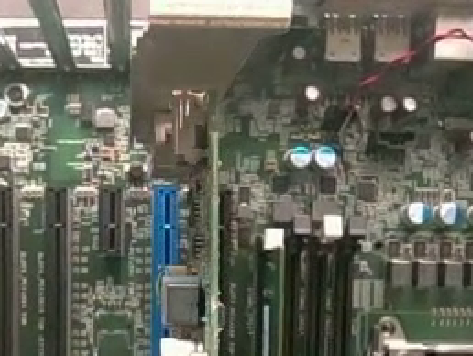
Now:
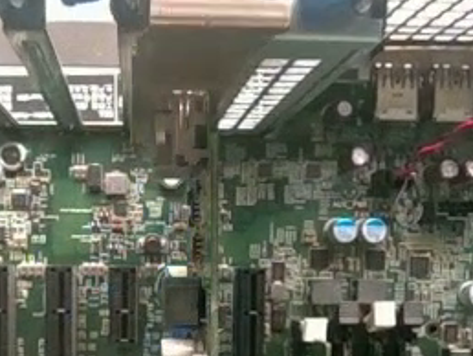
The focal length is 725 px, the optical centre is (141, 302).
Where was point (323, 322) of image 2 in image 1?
[280, 232]
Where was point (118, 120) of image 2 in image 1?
[107, 64]
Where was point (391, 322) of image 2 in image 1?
[339, 233]
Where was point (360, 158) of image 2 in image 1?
[312, 95]
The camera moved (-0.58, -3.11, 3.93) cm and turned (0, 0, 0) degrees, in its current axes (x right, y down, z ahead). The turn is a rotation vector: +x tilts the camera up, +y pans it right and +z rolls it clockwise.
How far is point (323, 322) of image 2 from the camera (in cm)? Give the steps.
In image 1: (280, 232)
Lens distortion: small
Without the rotation = (280, 232) rotated by (0, 0, 0) degrees = (280, 232)
Disparity in y = 232 - 322 = -90 px
Pixels from centre = 232 - 302 = -70 px
Depth = (focal length × move down - pixels from centre × move ahead) / disparity = (725 × (-3.11) - (-70) × 3.93) / (-90) = (-2254.75 - (-275.1)) / (-90) = -1979.65 / (-90) = 22.0 cm
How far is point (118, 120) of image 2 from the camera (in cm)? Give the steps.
In image 1: (107, 64)
Lens distortion: small
Without the rotation = (107, 64) rotated by (0, 0, 0) degrees = (107, 64)
Disparity in y = 64 - 120 = -56 px
Pixels from centre = 64 - 302 = -238 px
Depth = (focal length × move down - pixels from centre × move ahead) / disparity = (725 × (-3.11) - (-238) × 3.93) / (-56) = (-2254.75 - (-935.34)) / (-56) = -1319.41 / (-56) = 23.6 cm
